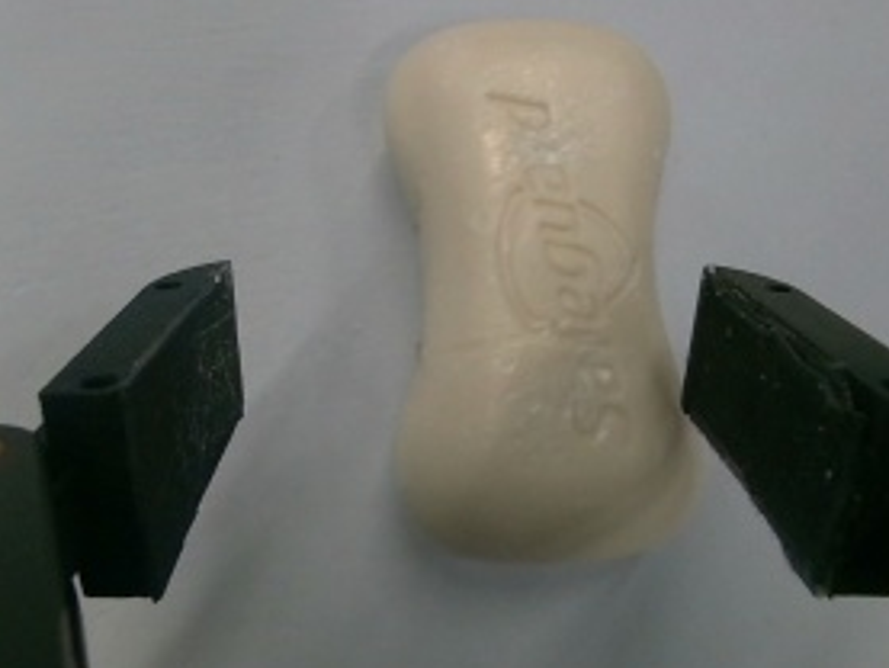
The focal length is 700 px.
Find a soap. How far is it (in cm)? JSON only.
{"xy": [547, 454], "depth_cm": 10.4}
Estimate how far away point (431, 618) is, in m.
0.129
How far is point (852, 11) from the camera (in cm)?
15.6
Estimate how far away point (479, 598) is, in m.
0.130
